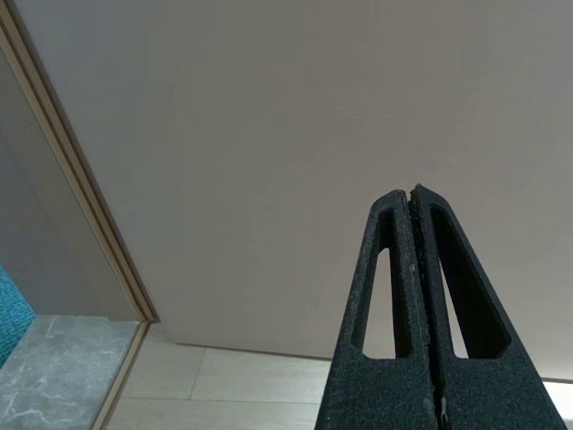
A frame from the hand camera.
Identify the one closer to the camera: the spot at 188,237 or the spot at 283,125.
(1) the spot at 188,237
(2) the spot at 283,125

2

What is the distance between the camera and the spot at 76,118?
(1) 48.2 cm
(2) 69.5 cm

2

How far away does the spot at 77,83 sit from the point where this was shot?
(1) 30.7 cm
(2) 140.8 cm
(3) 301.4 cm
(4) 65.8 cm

4

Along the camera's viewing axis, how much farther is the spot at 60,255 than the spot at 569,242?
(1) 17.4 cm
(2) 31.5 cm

2

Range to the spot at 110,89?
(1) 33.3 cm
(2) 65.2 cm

2

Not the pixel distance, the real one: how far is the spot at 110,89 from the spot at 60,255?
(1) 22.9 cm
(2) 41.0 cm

2

